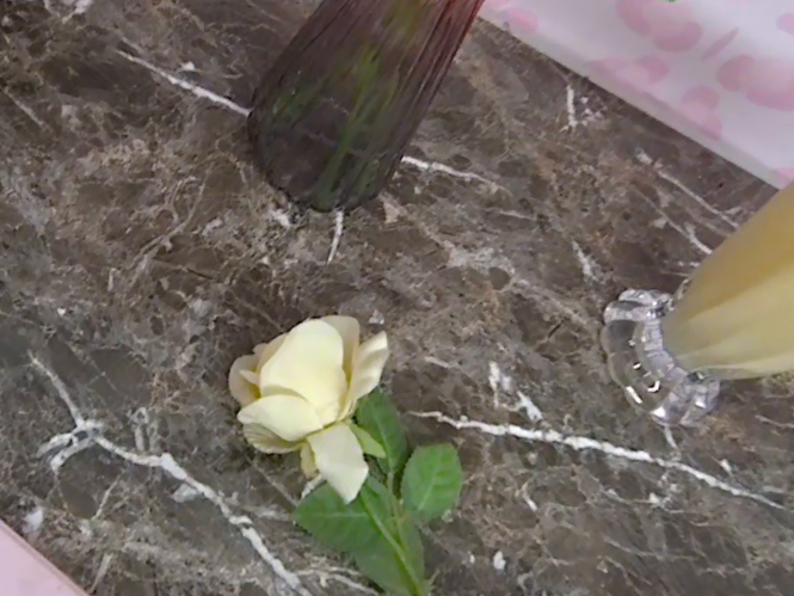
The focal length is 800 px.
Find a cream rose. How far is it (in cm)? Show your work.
Location: (307, 378)
Opposite edges: (229, 387), (354, 409)
Apparent size = sqrt((354 - 229)^2 + (409 - 387)^2) = 127 px
True size: about 6.6 cm
Depth = focal length * true size / apparent size = 800 * 6.6 / 127 = 41.6 cm
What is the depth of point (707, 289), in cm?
48.4
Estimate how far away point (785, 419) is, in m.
0.575
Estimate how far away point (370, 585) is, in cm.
42.1
